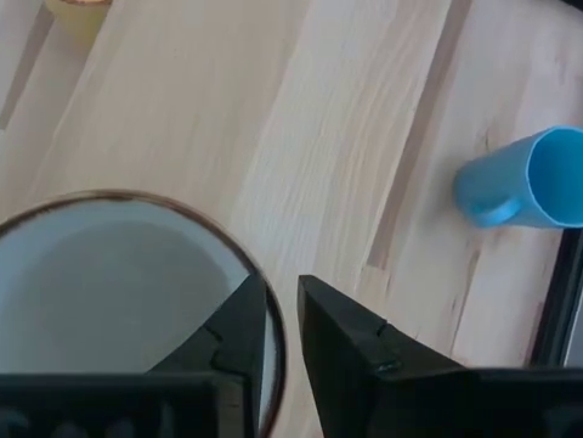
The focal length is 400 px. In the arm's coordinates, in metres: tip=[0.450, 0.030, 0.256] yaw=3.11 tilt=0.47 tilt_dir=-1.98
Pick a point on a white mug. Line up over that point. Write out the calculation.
White mug: pixel (83, 303)
Where the gripper would land: (200, 262)
Offset right in the picture ≈ -0.054 m
Offset up in the picture ≈ -0.005 m
Picture right, in the arm's axes = (cos(yaw), sin(yaw)) = (cos(3.11), sin(3.11)) = (-1.000, 0.032)
Picture up, in the arm's axes = (-sin(yaw), cos(yaw)) = (-0.032, -1.000)
Move = offset right × picture right + offset up × picture up = -0.054 × (-1.000, 0.032) + (-0.005) × (-0.032, -1.000) = (0.054, 0.003) m
Target = tip + move = (0.450, 0.030) + (0.054, 0.003) = (0.504, 0.033) m
Length of the move = √(0.054² + 0.003²) = 0.054 m
Lined up before the move (within 0.02 m)? 0.054 ≥ 0.02, so no
